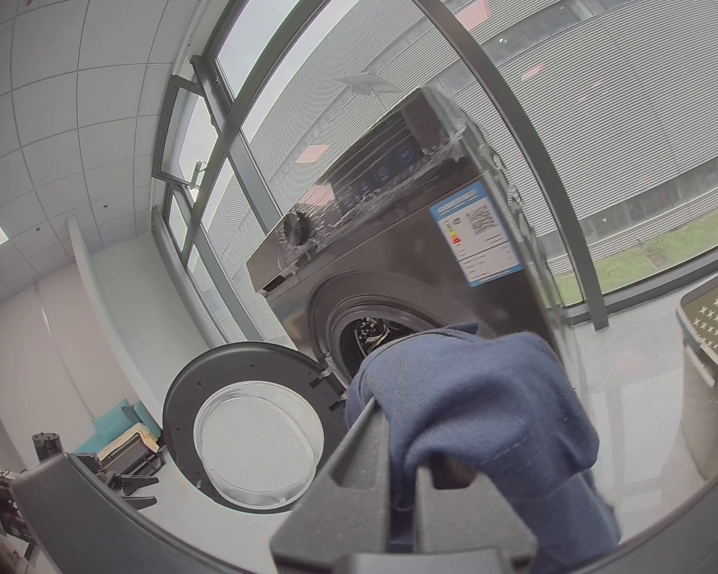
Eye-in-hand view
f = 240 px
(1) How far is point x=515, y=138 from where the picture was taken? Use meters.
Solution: 0.616 meters.
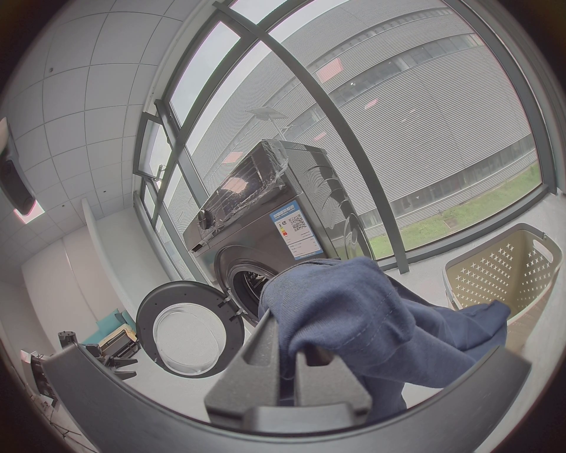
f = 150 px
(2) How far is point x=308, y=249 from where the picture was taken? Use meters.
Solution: 0.290 meters.
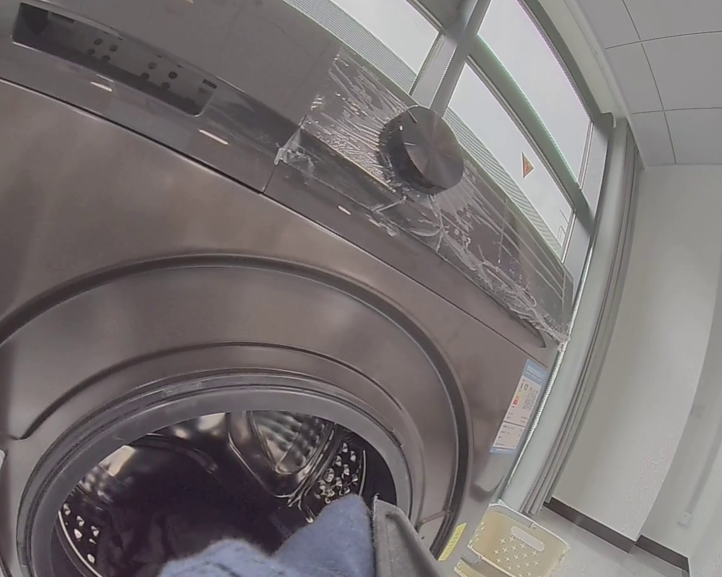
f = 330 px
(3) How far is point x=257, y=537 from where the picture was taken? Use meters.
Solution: 0.326 meters.
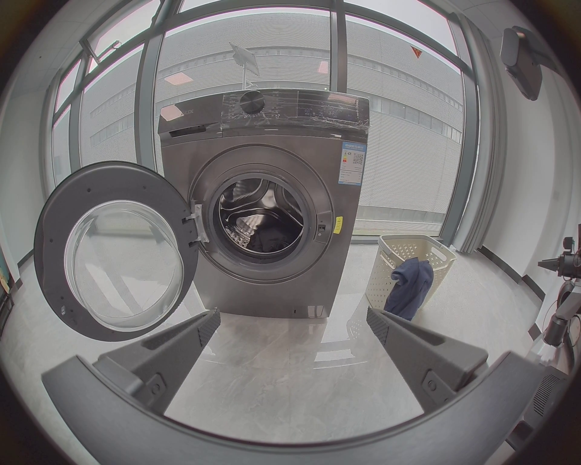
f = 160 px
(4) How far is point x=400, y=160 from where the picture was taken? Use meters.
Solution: 1.075 meters.
